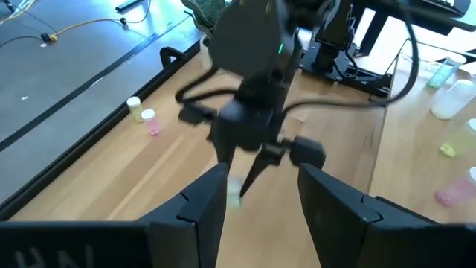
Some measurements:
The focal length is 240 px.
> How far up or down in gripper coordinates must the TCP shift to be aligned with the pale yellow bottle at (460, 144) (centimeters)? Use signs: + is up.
-7.1
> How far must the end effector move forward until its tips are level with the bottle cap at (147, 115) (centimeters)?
39.0
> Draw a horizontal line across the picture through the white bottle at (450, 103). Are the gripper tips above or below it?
Below
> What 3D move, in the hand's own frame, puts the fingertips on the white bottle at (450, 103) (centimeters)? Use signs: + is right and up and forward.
[33.1, -2.6, 28.8]
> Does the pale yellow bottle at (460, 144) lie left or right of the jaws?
right
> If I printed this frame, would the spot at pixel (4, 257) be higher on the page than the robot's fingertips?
No
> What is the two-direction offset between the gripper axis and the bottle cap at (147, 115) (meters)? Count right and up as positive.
[-0.205, -0.074]
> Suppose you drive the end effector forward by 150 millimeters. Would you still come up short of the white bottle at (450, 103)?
Yes
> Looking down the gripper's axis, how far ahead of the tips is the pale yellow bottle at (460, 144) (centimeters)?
22.1
